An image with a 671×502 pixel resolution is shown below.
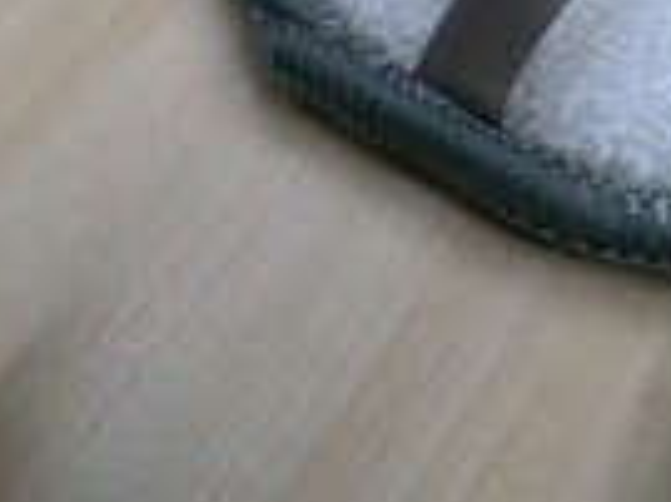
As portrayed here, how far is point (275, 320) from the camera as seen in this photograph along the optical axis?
0.364ft

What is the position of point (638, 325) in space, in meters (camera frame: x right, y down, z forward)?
(0.031, 0.008, 0.112)

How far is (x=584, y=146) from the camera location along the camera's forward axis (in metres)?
0.110

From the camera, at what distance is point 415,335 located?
0.363ft

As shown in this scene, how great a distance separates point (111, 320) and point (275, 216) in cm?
2.1

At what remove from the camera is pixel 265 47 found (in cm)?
12.1

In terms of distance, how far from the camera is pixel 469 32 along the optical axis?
4.28 inches

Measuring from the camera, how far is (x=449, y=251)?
115mm

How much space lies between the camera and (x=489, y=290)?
0.372ft

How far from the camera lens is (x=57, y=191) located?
0.116m

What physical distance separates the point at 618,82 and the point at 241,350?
4.7cm

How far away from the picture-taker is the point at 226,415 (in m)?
0.106

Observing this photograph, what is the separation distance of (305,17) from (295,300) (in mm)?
31

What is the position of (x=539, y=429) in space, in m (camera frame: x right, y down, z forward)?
(0.020, 0.017, 0.107)

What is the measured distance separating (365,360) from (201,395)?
17mm

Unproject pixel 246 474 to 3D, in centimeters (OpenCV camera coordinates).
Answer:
(-0.9, 2.1, 10.3)
